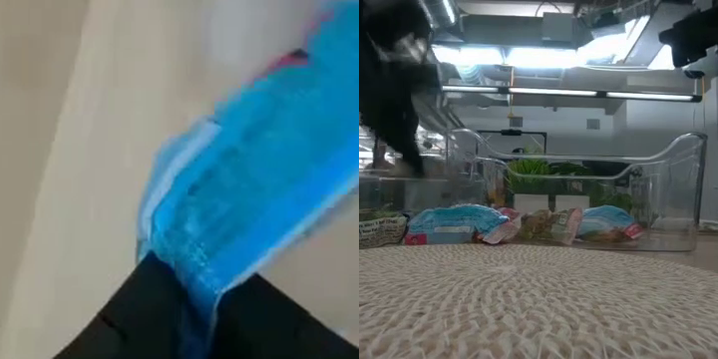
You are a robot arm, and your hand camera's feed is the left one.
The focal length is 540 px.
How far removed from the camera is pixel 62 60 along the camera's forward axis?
0.683 ft

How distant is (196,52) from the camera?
20.6cm

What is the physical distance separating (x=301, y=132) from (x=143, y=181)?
0.104 m

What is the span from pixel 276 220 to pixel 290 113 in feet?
0.067

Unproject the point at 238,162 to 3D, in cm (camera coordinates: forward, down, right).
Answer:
(9.5, -0.3, 1.0)

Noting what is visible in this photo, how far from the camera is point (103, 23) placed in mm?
212

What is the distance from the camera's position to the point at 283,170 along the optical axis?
9.2 cm

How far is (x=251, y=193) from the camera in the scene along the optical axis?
92 millimetres

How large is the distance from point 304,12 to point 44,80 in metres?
0.102

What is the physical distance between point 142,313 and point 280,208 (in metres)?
0.029

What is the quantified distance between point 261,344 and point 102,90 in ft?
0.499

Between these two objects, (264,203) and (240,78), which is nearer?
(264,203)

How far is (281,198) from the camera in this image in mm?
90

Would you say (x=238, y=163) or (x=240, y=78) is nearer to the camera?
(x=238, y=163)

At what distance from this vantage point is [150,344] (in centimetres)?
6.6

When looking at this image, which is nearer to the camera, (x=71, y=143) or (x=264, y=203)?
(x=264, y=203)

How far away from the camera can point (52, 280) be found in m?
0.185

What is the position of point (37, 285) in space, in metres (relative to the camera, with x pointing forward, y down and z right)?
(0.184, 0.037, -0.050)

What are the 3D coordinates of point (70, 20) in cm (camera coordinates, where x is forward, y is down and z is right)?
(21.3, -6.4, -4.4)

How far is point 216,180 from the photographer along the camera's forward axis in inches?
3.72
